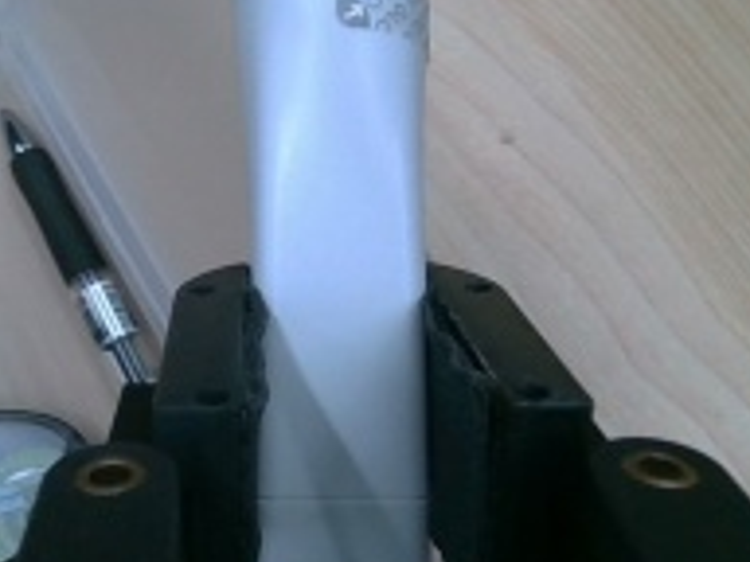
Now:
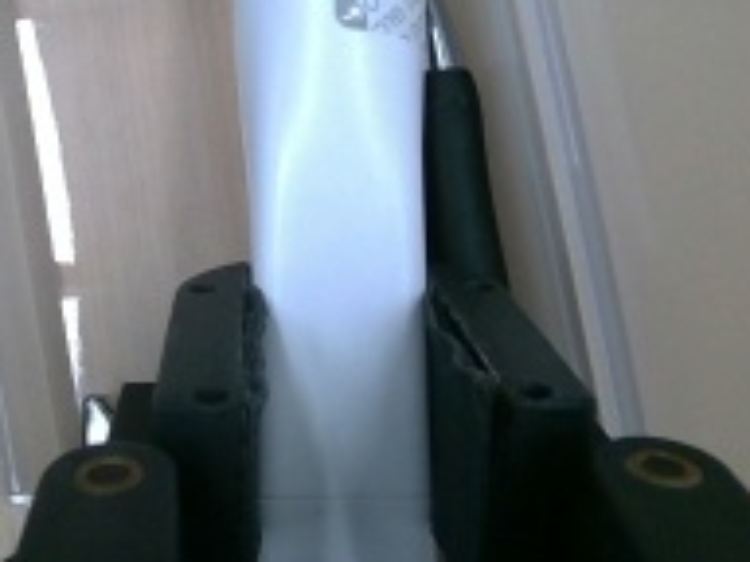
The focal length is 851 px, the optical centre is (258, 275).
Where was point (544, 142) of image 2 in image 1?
[106, 166]
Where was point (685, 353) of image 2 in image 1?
[210, 241]
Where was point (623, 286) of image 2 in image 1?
[168, 220]
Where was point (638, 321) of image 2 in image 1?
[181, 234]
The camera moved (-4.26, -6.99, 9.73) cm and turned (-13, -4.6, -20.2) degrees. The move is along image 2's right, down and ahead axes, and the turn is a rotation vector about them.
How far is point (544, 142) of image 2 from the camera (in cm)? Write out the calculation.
In image 1: (106, 166)
Lens distortion: small
With the camera's turn undone = (106, 166) rotated by (13, 4.6, 20.2) degrees = (252, -71)
Shift in x = 252 − 544 = -292 px
Pixels from centre = 252 − 258 = -6 px
Depth = (focal length × move right − pixels from centre × move ahead) / shift = (851 × (-4.26) − (-6) × 9.73) / (-292) = (-3625.26 − (-58.38)) / (-292) = -3566.88 / (-292) = 12.2 cm
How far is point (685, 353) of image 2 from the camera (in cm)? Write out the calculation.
In image 1: (210, 241)
Lens distortion: small
With the camera's turn undone = (210, 241) rotated by (13, 4.6, 20.2) degrees = (327, 43)
Shift in x = 327 − 685 = -358 px
Pixels from centre = 327 − 258 = 69 px
Depth = (focal length × move right − pixels from centre × move ahead) / shift = (851 × (-4.26) − 69 × 9.73) / (-358) = (-3625.26 − 671.37) / (-358) = -4296.63 / (-358) = 12.0 cm
